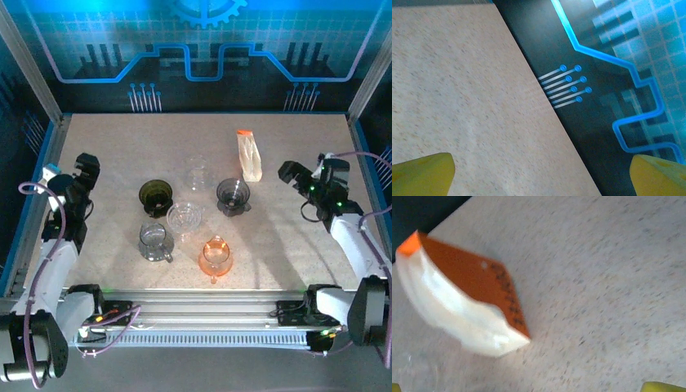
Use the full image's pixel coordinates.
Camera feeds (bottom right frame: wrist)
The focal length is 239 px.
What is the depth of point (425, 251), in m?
0.242
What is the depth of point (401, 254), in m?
0.272
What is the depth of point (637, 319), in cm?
22.5
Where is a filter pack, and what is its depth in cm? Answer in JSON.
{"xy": [464, 300], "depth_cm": 23.7}
